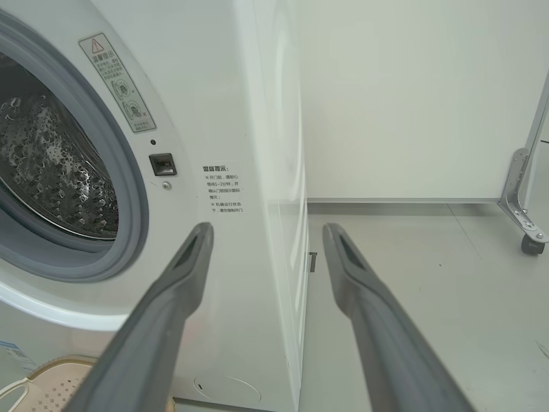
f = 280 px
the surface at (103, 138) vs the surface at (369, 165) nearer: the surface at (103, 138)
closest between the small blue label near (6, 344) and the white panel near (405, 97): the small blue label
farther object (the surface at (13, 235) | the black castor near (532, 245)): the black castor near (532, 245)
